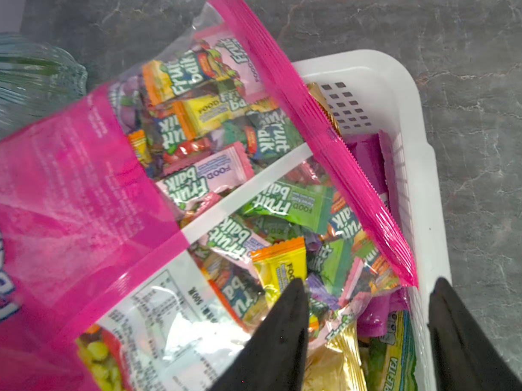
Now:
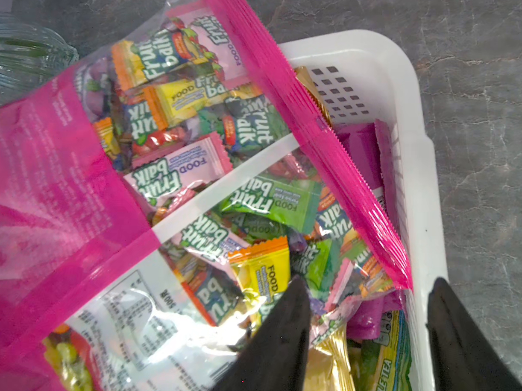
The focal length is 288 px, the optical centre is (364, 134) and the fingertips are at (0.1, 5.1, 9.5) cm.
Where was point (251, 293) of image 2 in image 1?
[271, 289]
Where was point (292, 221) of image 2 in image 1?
[308, 222]
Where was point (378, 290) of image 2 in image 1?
[385, 288]
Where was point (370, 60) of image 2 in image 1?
[375, 76]
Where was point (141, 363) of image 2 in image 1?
[168, 359]
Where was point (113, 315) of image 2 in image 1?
[143, 313]
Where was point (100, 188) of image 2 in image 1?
[133, 194]
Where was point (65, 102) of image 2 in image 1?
[101, 116]
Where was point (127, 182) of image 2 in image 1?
[158, 188]
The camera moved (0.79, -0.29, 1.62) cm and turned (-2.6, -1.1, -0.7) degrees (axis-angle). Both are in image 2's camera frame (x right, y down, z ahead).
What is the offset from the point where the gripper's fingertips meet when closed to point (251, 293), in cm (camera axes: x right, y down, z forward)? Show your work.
Same point in image 1: (271, 289)
Lens distortion: small
Corrected for the turn = (271, 289) rotated by (2.6, 1.1, 0.7) degrees = (277, 271)
Shift in x = 277 − 251 = 26 px
Pixels from centre = 277 − 364 = -87 px
Depth = (focal length × move right − pixels from centre × move ahead) ÷ shift = (288 × 0.79 − (-87) × 1.62) ÷ 26 = (227.52 − (-140.94)) ÷ 26 = 368.46 ÷ 26 = 14.2 cm
Right of the camera ≈ -5.6 cm
Down from the camera ≈ 7.3 cm
From the fingertips = (right, down, depth) − fingertips = (-5.6, 7.3, 14.2) − (0.1, 5.1, 9.5) = (-5.7, 2.2, 4.7) cm
Is that point where the fingertips would close? no
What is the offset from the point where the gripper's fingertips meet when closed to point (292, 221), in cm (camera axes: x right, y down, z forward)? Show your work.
Same point in image 1: (308, 222)
Lens distortion: small
Corrected for the turn = (308, 222) rotated by (2.6, 1.1, 0.7) degrees = (313, 207)
Shift in x = 313 − 292 = 21 px
Pixels from centre = 313 − 364 = -51 px
Depth = (focal length × move right − pixels from centre × move ahead) ÷ shift = (288 × 0.79 − (-51) × 1.62) ÷ 21 = (227.52 − (-82.62)) ÷ 21 = 310.14 ÷ 21 = 14.8 cm
Right of the camera ≈ -3.7 cm
Down from the camera ≈ 4.2 cm
From the fingertips = (right, down, depth) − fingertips = (-3.7, 4.2, 14.8) − (0.1, 5.1, 9.5) = (-3.8, -0.9, 5.3) cm
Is that point where the fingertips would close? no
